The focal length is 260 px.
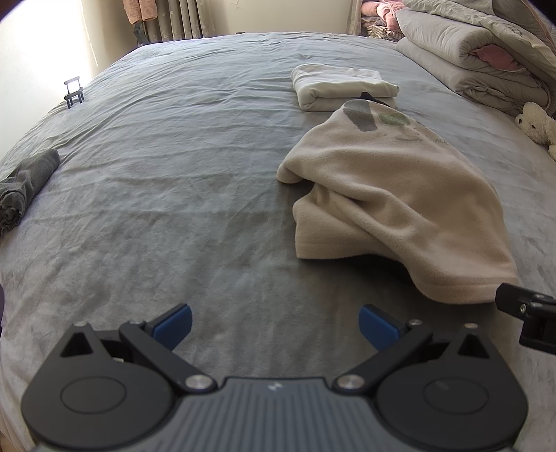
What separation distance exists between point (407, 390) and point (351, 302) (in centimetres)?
14.4

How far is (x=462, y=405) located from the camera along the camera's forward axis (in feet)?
0.14

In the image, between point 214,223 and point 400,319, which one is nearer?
point 400,319

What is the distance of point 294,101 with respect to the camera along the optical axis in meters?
0.42

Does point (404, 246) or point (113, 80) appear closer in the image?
point (404, 246)

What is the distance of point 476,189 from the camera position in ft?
0.57

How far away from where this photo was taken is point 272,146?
12.75 inches

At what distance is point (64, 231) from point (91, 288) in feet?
0.39

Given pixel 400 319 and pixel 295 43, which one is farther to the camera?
pixel 295 43

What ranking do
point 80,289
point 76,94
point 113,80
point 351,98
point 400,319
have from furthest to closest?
point 113,80, point 76,94, point 351,98, point 80,289, point 400,319

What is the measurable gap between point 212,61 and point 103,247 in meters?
0.75

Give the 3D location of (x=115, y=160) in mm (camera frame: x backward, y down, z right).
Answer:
(-336, -133, -249)

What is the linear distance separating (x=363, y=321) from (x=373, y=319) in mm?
15

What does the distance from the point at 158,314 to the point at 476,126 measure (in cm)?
65.1

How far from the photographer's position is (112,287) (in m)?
0.21

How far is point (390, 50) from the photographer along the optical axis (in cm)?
81.7

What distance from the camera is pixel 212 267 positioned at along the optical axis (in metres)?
0.22

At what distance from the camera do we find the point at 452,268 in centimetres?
14.7

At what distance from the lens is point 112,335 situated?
0.08m

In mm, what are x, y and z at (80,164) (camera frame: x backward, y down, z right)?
(-349, -143, -343)

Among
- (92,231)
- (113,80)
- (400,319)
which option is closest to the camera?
(400,319)

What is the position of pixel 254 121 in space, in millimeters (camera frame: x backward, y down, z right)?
(-371, -192, -31)

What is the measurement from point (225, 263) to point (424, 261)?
0.514ft
